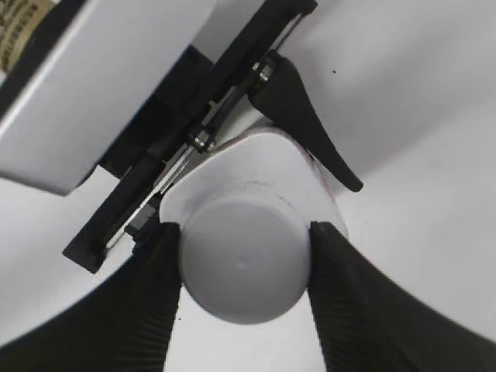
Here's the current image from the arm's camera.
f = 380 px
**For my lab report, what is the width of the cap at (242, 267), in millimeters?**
My estimate is 35 millimeters.

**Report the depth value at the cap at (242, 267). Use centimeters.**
Looks like 10.4 centimeters.

